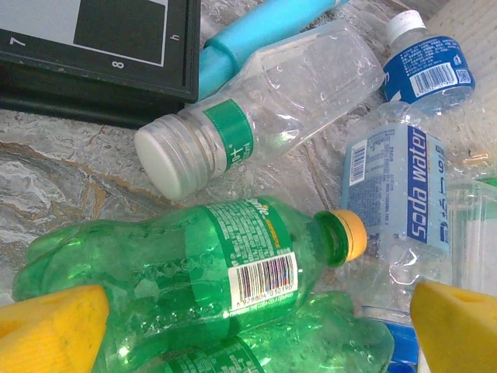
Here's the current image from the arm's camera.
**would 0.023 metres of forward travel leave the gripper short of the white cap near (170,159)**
Yes

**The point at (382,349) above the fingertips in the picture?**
No.

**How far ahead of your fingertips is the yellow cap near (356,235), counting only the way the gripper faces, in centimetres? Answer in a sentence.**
Ignoring sideways offset, the yellow cap near (356,235) is ahead of the fingertips along the tool axis by 6.6 centimetres.

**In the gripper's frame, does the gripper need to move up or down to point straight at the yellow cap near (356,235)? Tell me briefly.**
Move the gripper down.

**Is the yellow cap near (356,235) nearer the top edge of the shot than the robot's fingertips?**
Yes.

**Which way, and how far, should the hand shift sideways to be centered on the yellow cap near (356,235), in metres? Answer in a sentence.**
The lateral shift required before the jaws line up with the yellow cap near (356,235) is 0.053 metres right.

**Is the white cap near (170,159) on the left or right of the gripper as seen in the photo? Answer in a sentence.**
Relative to my fingers, the white cap near (170,159) is on my left.

